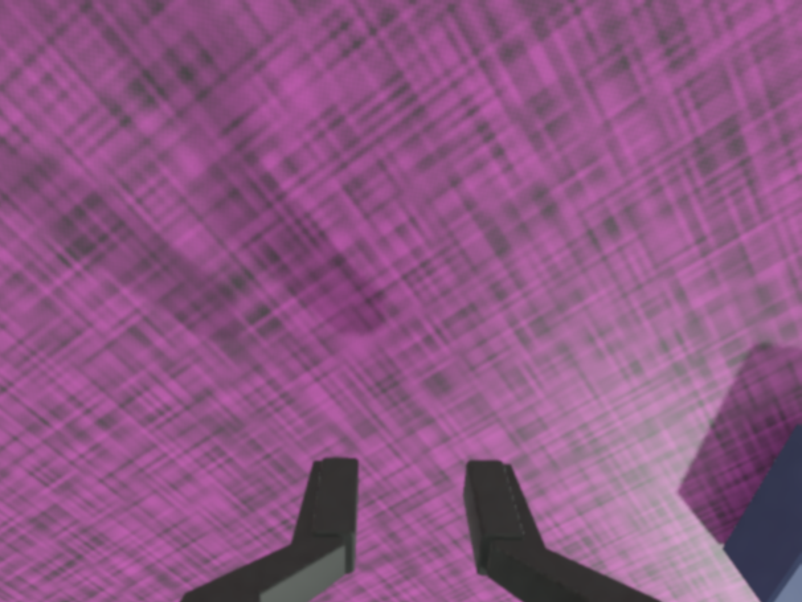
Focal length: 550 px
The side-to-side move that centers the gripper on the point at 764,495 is 4.7 inches to the right.
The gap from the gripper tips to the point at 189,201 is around 3.5 inches.
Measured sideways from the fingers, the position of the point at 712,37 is 2.6 inches to the right.
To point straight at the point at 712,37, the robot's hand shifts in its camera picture up.
